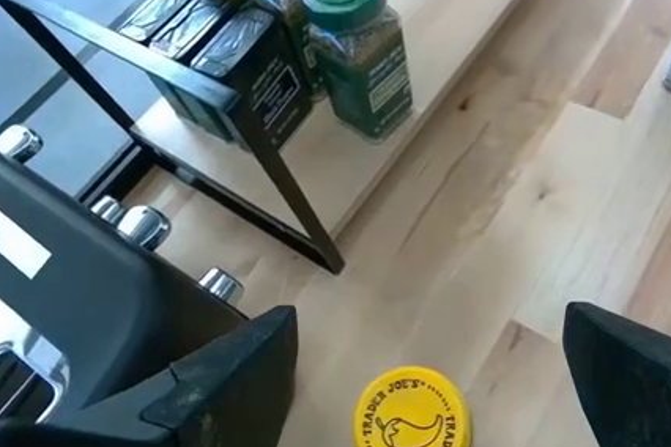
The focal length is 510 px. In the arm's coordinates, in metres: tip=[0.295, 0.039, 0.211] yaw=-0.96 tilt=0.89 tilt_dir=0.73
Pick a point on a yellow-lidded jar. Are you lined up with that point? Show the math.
Yellow-lidded jar: at (411, 427)
Going straight down, the gripper lands at: (445, 427)
Error right in the picture ≈ -0.014 m
Error up in the picture ≈ 0.000 m
Picture right, in the arm's axes = (cos(yaw), sin(yaw)) = (cos(-0.96), sin(-0.96)) = (0.574, -0.819)
Picture up, in the arm's axes = (-sin(yaw), cos(yaw)) = (0.819, 0.574)
Move = error right × picture right + error up × picture up = -0.014 × (0.574, -0.819) + 0.000 × (0.819, 0.574) = (-0.008, 0.011) m
New position = tip + move = (0.295, 0.039) + (-0.008, 0.011) = (0.287, 0.050) m
Length of the move = √((-0.008)² + 0.011²) = 0.014 m
Lined up (within 0.02 m)? 0.014 < 0.02, so yes
